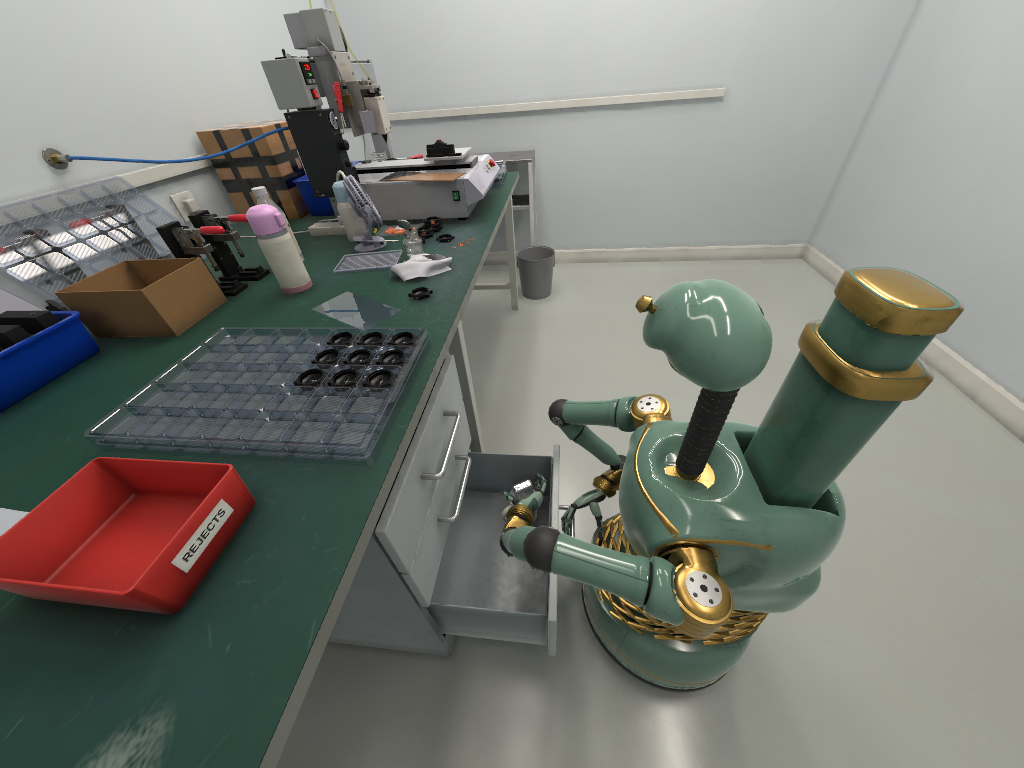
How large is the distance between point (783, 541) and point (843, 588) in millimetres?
778

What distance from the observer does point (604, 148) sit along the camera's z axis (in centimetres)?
228.2

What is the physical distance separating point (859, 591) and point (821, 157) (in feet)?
7.987

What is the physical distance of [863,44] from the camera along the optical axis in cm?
186.9

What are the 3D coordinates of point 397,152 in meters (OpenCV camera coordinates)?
(-0.758, -1.532, 2.424)

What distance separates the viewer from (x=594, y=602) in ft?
2.898

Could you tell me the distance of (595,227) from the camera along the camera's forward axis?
259.4 centimetres

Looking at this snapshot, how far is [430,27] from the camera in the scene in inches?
79.04

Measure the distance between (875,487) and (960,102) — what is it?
1.737 meters

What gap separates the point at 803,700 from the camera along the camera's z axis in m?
0.842

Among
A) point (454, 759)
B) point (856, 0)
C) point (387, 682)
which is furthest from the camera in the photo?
point (856, 0)

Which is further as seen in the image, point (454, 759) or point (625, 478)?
point (454, 759)

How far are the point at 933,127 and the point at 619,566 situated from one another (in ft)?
8.381

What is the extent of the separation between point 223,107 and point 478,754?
2241 mm

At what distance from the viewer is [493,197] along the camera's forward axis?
4.903ft

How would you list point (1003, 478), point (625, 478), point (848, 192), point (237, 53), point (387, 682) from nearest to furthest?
point (625, 478) < point (387, 682) < point (1003, 478) < point (237, 53) < point (848, 192)

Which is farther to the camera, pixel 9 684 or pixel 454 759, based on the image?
pixel 454 759

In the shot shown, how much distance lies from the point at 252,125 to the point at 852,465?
2468mm

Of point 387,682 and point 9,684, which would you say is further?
point 387,682

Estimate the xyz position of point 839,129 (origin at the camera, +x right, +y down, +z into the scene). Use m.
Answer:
(1.876, -1.458, 2.097)

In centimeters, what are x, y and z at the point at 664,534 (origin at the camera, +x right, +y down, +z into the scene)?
(23.7, 23.4, 57.0)

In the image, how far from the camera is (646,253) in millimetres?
2659

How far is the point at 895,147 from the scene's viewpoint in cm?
187.1
